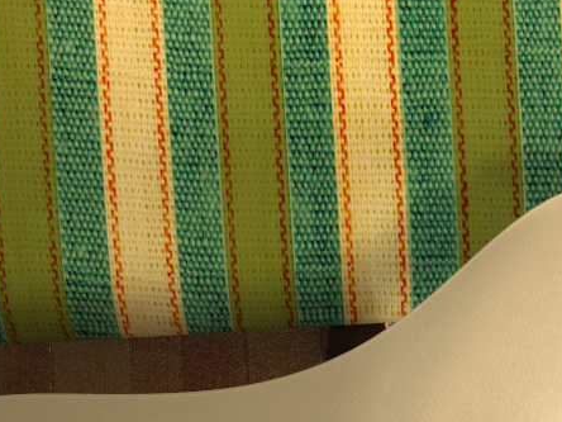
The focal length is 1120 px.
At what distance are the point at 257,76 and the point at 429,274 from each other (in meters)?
0.22

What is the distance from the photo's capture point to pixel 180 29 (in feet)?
3.04

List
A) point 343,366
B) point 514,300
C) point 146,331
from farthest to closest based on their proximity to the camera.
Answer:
1. point 146,331
2. point 343,366
3. point 514,300

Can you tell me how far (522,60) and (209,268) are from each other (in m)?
0.31

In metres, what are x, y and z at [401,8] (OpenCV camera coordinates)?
(0.10, -0.17, 0.92)

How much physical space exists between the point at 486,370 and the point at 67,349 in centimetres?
77

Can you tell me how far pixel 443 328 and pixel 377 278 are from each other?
0.87 ft

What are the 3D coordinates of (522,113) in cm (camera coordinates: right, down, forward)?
(20, -8, 91)

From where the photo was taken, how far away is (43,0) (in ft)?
3.06

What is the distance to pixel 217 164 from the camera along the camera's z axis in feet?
3.05

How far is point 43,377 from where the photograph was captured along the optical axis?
4.25 feet

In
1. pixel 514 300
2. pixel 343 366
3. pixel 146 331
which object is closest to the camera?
pixel 514 300

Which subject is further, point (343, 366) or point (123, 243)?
point (123, 243)

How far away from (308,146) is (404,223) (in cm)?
10

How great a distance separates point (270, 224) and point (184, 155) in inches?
3.6

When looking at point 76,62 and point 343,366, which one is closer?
point 343,366

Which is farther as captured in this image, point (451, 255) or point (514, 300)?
point (451, 255)

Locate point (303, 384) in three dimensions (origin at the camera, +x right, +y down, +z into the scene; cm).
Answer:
(1, 11, 75)

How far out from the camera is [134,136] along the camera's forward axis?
3.06 ft

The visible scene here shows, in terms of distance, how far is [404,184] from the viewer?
92cm

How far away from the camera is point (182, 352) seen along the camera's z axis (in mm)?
1286

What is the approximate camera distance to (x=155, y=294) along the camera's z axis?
0.95 meters

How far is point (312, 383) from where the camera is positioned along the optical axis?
0.74m
